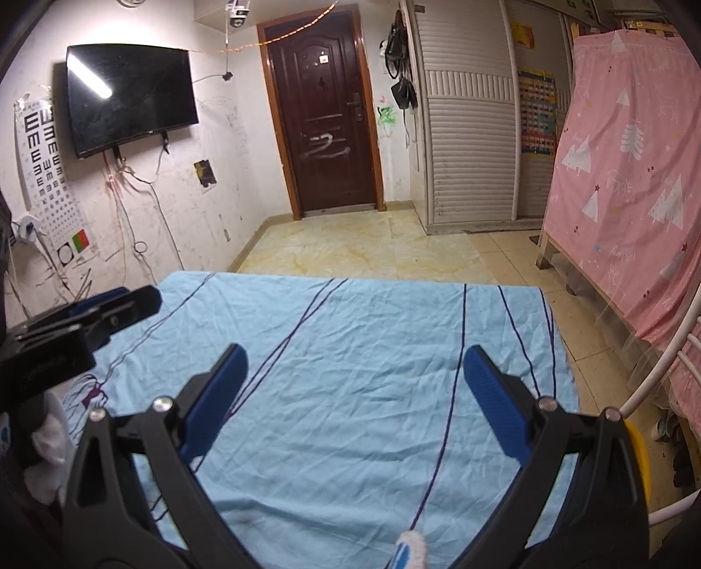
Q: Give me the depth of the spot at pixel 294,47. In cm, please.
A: 173.5 cm, roughly.
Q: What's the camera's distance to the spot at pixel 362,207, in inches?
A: I'd estimate 102.4 in.
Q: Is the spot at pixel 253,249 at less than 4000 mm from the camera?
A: yes
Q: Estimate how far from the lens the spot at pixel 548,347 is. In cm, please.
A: Roughly 20.1 cm from the viewpoint.
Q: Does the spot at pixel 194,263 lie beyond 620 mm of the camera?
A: yes
